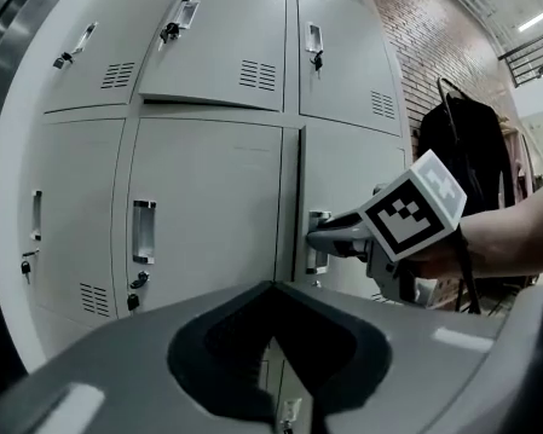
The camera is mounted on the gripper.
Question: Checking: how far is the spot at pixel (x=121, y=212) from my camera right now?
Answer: 25.7 centimetres

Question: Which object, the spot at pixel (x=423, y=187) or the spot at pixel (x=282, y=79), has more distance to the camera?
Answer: the spot at pixel (x=282, y=79)

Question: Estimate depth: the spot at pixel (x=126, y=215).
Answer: 26.0 centimetres

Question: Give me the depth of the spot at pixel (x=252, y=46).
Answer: 27.1 centimetres

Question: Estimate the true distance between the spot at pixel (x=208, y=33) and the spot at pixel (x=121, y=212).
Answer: 38.4 centimetres

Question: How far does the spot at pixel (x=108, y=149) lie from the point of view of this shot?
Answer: 24.3 centimetres

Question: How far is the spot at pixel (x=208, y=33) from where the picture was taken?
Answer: 24.4 centimetres

